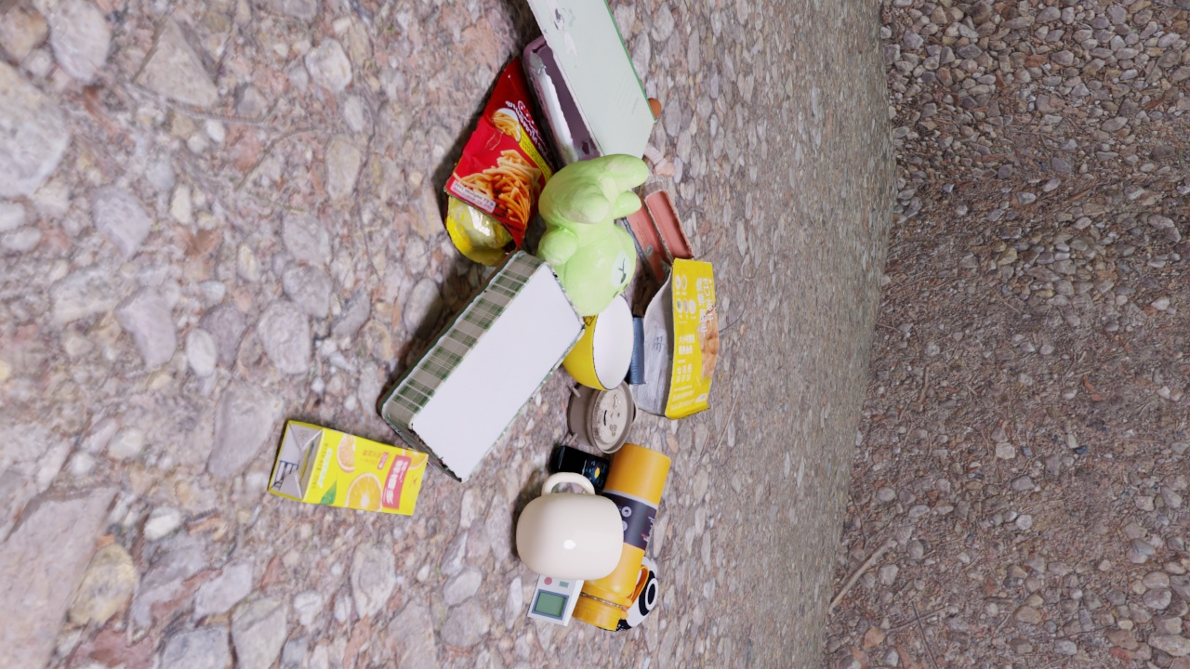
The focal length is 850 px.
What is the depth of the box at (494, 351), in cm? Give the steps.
Opposite edges: (554, 271), (412, 446)
True size parallel to the image plane ≈ 21.1 cm
Size in the image = √((554 - 412)² + (446 - 271)²) = 225 px
Distance from the camera = focal length × true size / size in the image = 850 × 21.1 / 225 = 79.7 cm
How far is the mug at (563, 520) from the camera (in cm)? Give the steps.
Opposite edges: (516, 526), (623, 526)
True size parallel to the image plane ≈ 12.1 cm
Size in the image = 623 - 516 = 107 px
Distance from the camera = focal length × true size / size in the image = 850 × 12.1 / 107 = 96.1 cm
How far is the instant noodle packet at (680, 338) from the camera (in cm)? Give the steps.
Opposite edges: (692, 259), (667, 417)
True size parallel to the image plane ≈ 23.3 cm
Size in the image = √((692 - 667)² + (417 - 259)²) = 160 px
Distance from the camera = focal length × true size / size in the image = 850 × 23.3 / 160 = 123.8 cm
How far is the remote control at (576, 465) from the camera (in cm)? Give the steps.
Opposite edges: (549, 459), (606, 478)
True size parallel to the image plane ≈ 7.6 cm
Size in the image = √((606 - 549)² + (478 - 459)²) = 60 px
Distance from the camera = focal length × true size / size in the image = 850 × 7.6 / 60 = 107.7 cm
